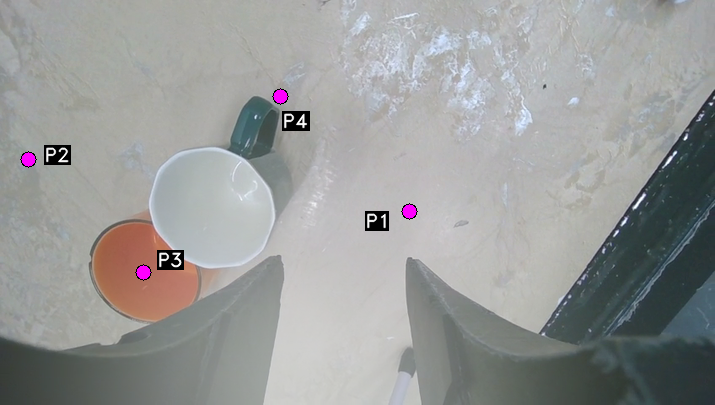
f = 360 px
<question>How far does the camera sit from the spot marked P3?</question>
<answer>~32.5 cm</answer>
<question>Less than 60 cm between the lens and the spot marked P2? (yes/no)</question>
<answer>yes</answer>
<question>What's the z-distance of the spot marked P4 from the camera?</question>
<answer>~32.5 cm</answer>
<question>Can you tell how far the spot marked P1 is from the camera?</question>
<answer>~35.4 cm</answer>
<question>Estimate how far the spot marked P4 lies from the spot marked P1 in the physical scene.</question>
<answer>~16.1 cm</answer>
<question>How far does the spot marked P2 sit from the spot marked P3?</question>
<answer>~16.0 cm</answer>
